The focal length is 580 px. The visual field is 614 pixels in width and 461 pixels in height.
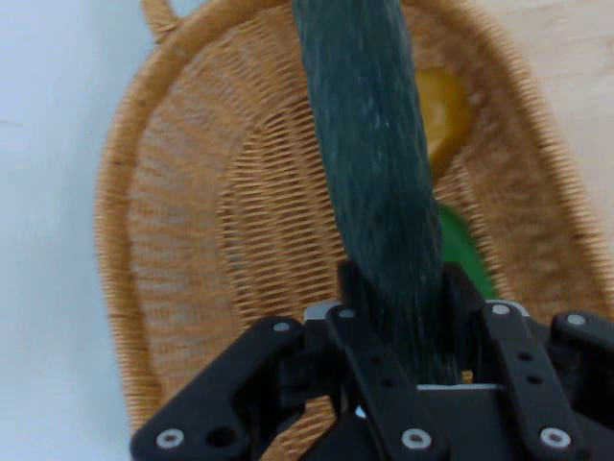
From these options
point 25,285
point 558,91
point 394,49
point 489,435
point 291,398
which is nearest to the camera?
point 489,435

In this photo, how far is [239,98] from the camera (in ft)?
1.236

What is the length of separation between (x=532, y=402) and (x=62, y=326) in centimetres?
37.4

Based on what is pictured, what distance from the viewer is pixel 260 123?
1.225 ft

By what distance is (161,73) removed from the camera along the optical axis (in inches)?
13.80

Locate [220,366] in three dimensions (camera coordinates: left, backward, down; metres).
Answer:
(0.019, -0.129, 0.030)

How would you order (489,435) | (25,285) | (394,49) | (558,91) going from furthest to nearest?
(25,285)
(558,91)
(394,49)
(489,435)

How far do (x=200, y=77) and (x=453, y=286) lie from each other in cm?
24.6

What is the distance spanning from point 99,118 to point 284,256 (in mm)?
173

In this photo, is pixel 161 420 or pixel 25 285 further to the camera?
pixel 25 285

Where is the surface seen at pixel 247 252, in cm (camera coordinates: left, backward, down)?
(3.8, -36.7, 1.4)

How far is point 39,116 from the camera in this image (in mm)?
426

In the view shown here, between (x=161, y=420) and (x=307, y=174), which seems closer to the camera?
(x=161, y=420)

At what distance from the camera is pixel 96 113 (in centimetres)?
41.4

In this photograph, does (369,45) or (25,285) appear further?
(25,285)

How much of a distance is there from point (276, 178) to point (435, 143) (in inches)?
4.16

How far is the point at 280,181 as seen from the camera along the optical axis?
1.190ft

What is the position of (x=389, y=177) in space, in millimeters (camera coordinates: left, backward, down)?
(-24, -171, -16)

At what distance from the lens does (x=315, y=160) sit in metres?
0.357

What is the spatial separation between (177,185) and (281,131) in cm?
7.5

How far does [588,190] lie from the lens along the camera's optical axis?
1.037ft

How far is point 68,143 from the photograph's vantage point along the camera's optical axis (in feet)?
1.369

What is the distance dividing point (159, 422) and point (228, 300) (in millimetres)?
259
